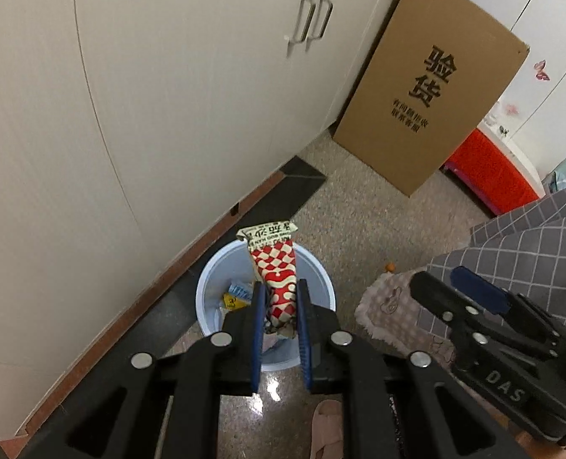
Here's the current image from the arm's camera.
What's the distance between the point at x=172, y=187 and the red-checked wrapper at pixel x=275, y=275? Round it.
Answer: approx 35 cm
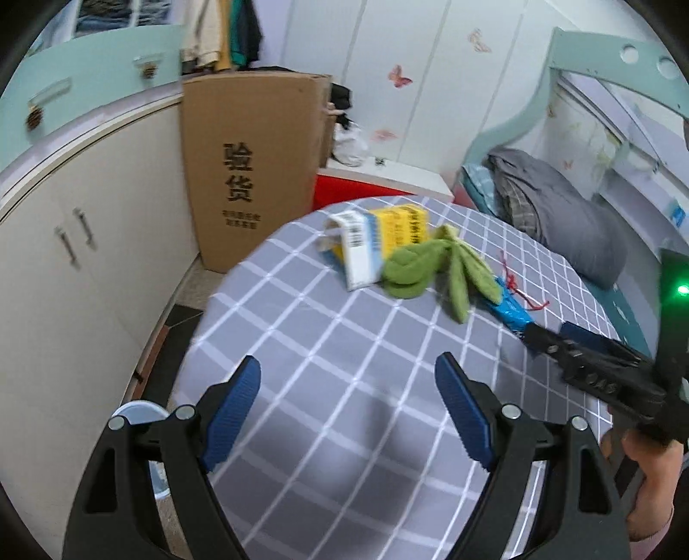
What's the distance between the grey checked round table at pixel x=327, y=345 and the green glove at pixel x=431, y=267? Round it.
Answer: approx 11 cm
